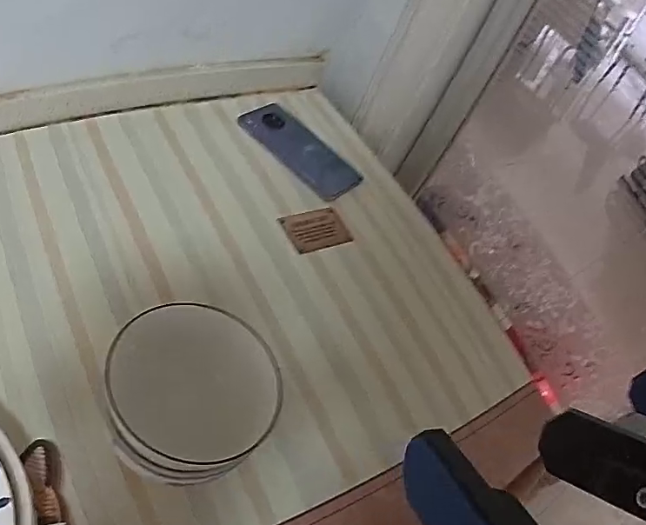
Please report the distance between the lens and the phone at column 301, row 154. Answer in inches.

25

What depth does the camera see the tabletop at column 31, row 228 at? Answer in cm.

45

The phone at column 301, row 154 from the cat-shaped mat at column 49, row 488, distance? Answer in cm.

46

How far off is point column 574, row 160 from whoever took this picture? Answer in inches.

23

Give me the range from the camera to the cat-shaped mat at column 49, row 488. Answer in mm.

329

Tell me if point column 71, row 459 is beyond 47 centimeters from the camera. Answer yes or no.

No.

